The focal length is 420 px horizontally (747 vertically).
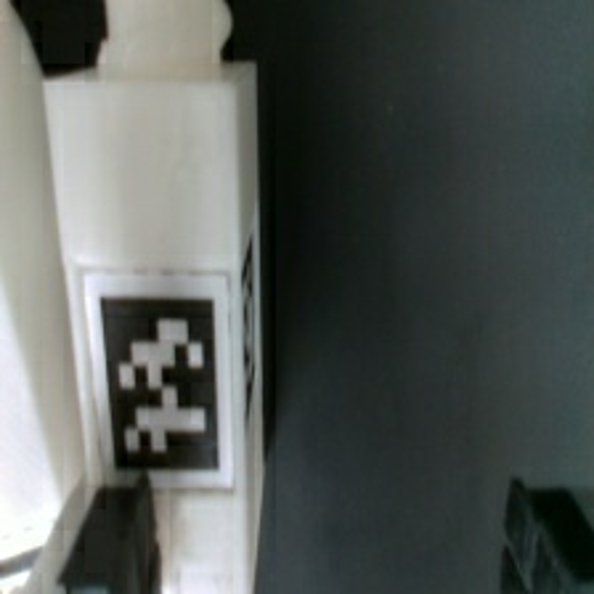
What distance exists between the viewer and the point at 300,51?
0.311ft

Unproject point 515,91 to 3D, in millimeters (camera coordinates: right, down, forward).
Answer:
(49, -26, 96)

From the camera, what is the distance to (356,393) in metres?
0.11

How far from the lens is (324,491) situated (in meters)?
0.12

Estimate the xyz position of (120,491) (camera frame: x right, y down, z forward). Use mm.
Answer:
(-31, 19, 71)

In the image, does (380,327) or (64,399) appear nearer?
(64,399)

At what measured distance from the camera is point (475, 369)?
109mm

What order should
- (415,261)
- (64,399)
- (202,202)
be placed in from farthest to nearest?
(415,261) → (64,399) → (202,202)

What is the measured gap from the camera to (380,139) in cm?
9.8

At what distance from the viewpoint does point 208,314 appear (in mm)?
66

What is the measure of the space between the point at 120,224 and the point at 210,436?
2.4 cm

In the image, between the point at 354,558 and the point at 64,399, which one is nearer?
the point at 64,399

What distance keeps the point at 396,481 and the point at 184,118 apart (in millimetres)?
83

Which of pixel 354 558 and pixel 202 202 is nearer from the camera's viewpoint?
pixel 202 202

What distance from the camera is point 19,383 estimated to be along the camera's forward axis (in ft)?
0.25

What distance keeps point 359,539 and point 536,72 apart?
0.08 metres

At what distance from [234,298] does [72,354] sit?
4.3cm

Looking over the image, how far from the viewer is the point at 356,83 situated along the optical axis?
0.315 feet

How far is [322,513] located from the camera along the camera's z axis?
0.12 m

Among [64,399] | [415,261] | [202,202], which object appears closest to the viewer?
[202,202]

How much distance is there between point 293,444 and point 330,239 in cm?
3.4

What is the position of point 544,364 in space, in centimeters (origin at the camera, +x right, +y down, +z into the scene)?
(6.3, 1.1, 10.9)
